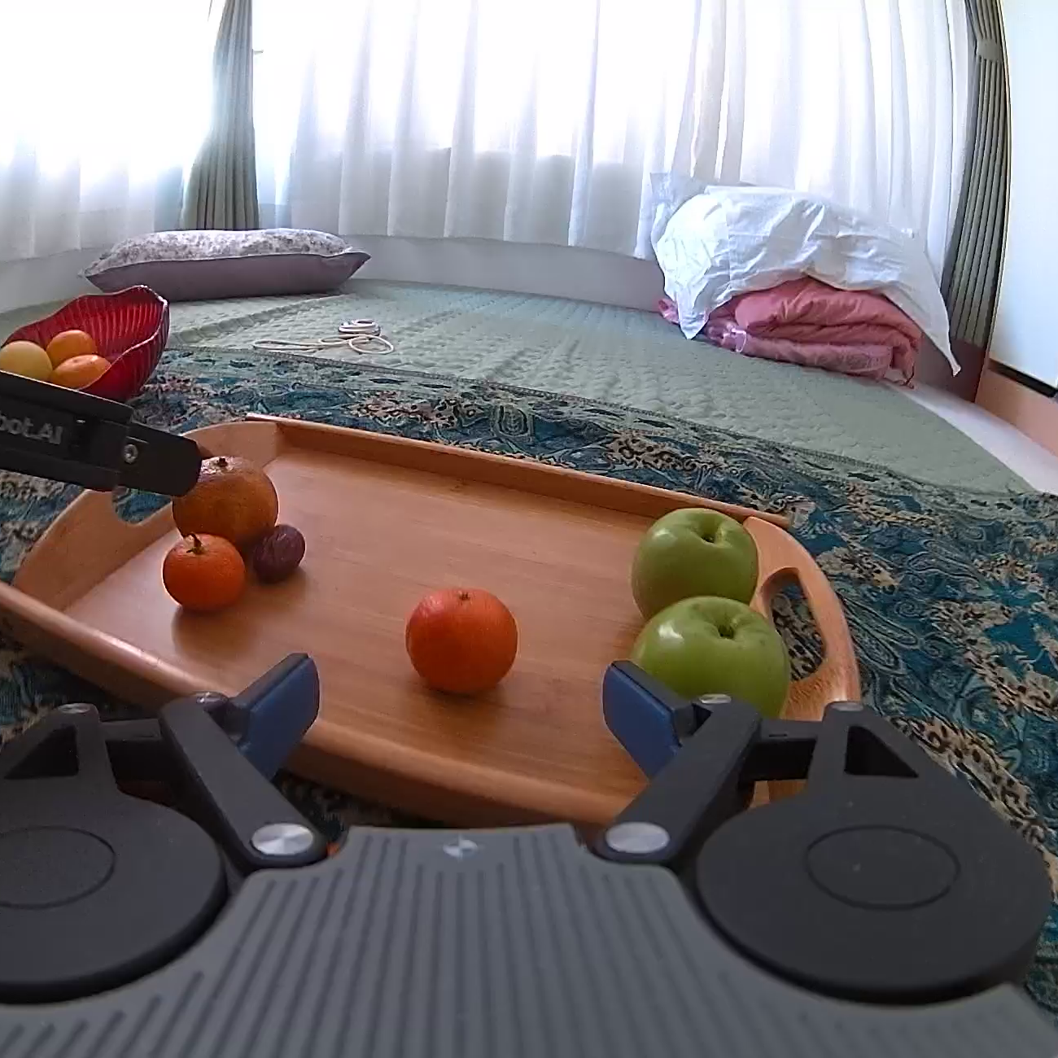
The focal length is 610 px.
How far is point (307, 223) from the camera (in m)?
1.639
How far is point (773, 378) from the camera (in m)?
0.938
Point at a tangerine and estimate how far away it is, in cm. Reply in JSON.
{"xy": [461, 640], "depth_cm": 20.6}
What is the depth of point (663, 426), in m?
0.554
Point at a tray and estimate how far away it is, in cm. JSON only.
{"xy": [535, 468], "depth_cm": 37.8}
